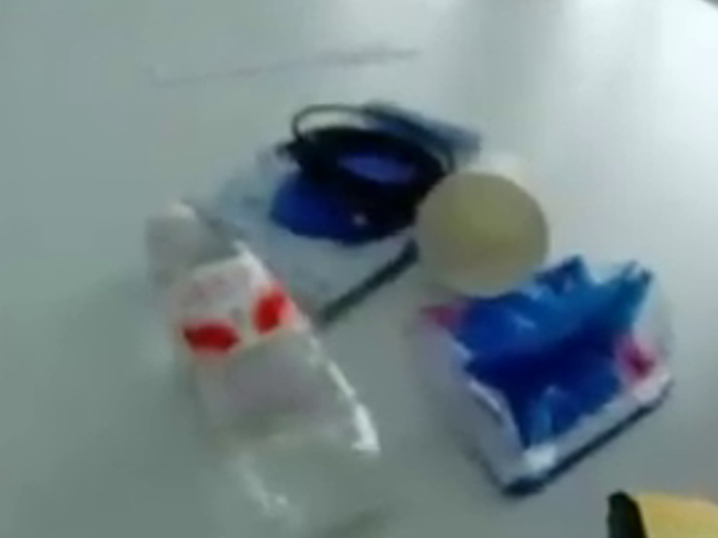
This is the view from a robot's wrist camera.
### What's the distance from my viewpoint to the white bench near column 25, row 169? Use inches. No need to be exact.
In camera coordinates, the white bench near column 25, row 169 has a depth of 14 inches.

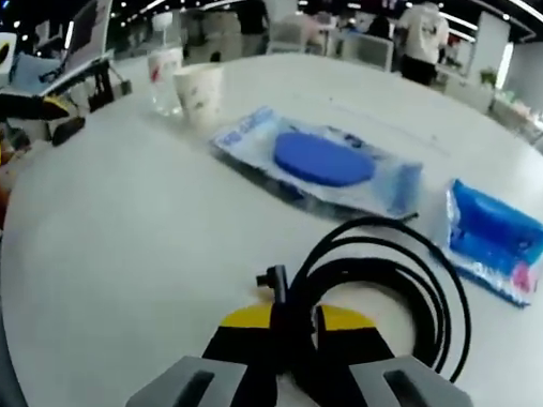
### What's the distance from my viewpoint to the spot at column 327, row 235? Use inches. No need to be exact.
In camera coordinates, the spot at column 327, row 235 has a depth of 6 inches.

